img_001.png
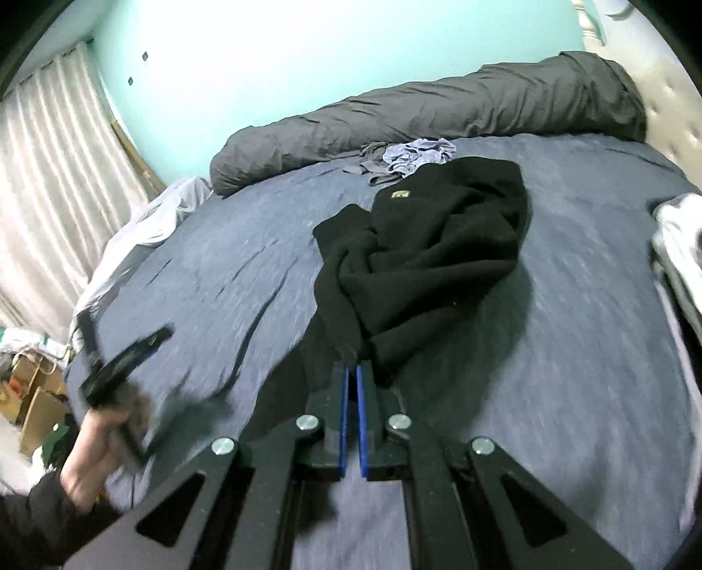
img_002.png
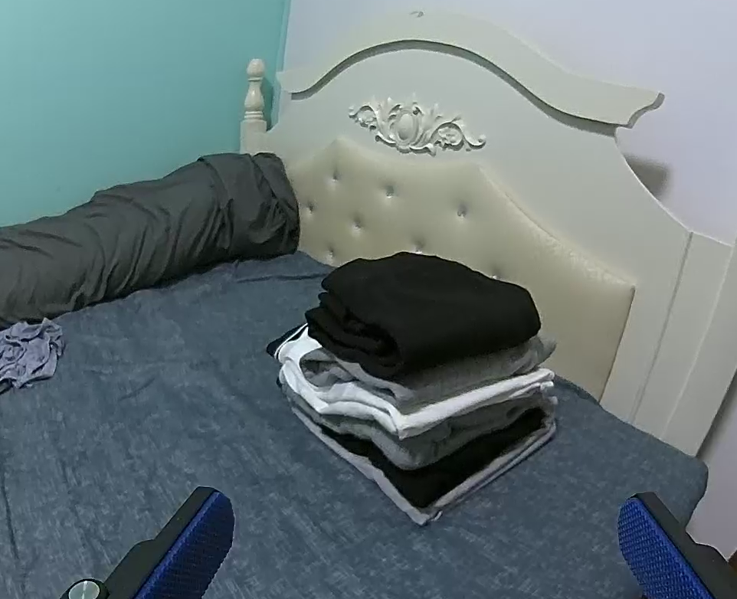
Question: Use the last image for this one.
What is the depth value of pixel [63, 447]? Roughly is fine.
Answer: Approximately 0.61m.

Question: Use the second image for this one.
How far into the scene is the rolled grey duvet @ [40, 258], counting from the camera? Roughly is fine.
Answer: Roughly 0.96m.

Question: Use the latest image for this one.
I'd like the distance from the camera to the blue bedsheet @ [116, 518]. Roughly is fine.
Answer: Depth: 0.51m.

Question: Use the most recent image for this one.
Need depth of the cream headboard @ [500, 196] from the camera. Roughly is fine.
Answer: I'd say 0.80m.

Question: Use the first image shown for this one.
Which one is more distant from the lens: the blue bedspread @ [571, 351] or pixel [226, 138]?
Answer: That would be pixel [226, 138].

